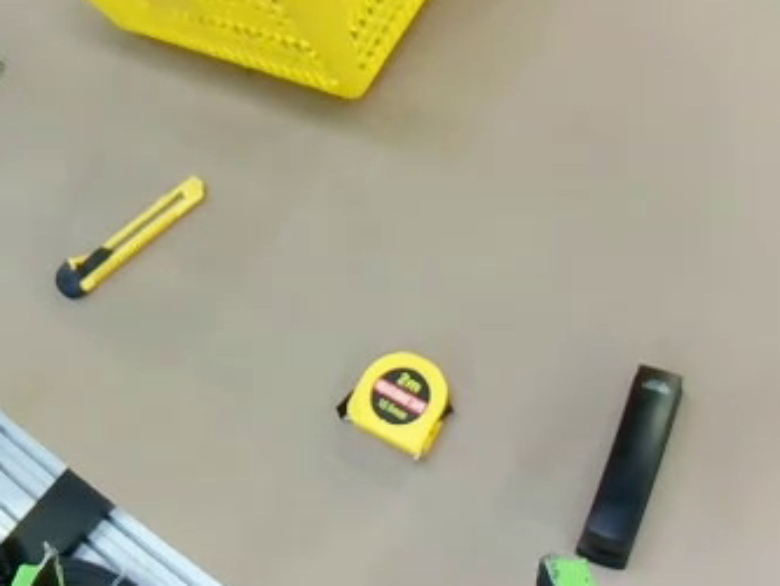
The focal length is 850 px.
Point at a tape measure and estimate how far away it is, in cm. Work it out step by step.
Location: (401, 399)
Edge pixels: (361, 375), (442, 421)
Span in pixels = sqrt((442 - 361)^2 + (421 - 375)^2) = 93 px
True span: about 6.2 cm
Depth = focal length * true span / span in pixels = 850 * 6.2 / 93 = 56.7 cm
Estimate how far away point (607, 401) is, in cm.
51.3
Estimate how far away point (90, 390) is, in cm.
64.1
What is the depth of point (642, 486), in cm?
44.5
